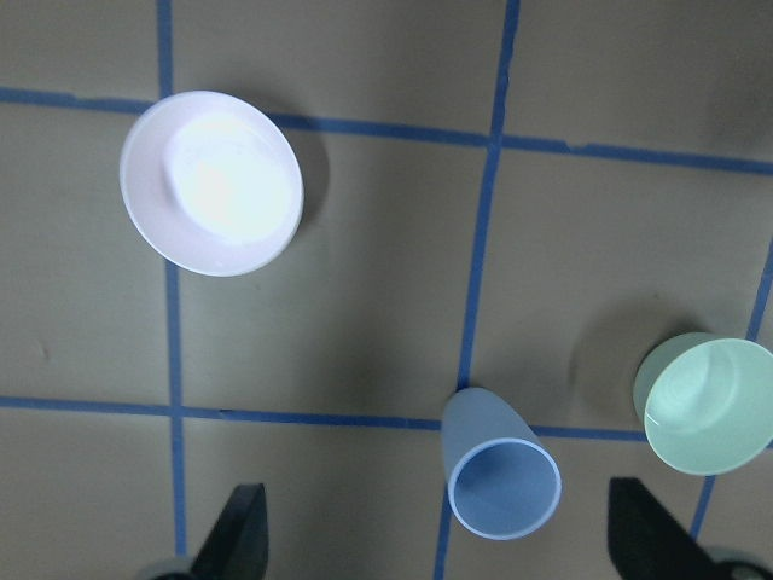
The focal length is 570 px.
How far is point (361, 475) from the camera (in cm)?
50.8
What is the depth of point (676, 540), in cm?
11.0
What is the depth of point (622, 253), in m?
0.459
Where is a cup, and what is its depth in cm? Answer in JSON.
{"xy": [522, 476], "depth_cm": 42.1}
